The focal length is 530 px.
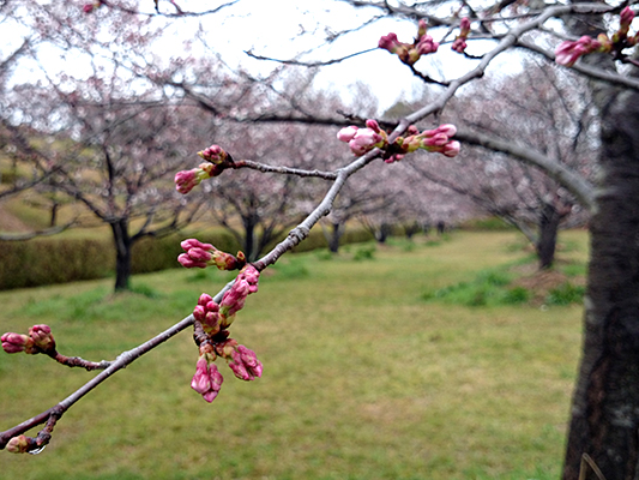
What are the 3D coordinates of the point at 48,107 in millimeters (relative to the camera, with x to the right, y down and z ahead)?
(-3569, -1745, 6920)

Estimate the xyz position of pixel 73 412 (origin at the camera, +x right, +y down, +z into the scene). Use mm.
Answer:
(-2349, 1643, 5023)

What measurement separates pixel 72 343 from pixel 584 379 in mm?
6698

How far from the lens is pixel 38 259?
14032 mm

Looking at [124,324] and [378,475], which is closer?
[378,475]

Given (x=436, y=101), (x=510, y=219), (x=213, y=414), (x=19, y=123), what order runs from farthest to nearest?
1. (x=510, y=219)
2. (x=19, y=123)
3. (x=213, y=414)
4. (x=436, y=101)

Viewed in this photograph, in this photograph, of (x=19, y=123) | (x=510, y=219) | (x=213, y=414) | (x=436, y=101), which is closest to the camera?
(x=436, y=101)

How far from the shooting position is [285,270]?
50.0 ft

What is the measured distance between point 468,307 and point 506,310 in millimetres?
694

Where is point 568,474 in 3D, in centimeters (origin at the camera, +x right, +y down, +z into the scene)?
(119, 112, 254)

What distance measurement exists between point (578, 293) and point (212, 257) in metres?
10.8

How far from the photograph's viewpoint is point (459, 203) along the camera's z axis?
66.8 ft

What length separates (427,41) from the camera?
4.79ft

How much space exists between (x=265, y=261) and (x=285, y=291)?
462 inches

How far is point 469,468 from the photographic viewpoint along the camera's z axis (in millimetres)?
3914

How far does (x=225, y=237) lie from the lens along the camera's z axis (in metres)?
19.7

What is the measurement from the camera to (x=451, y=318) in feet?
29.7

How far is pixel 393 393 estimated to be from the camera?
18.0ft

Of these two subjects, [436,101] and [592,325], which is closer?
[436,101]

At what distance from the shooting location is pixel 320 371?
6.22 m

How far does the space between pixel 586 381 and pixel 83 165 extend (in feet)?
30.9

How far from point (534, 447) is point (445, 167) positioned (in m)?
9.87

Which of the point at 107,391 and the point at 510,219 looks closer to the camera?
the point at 107,391
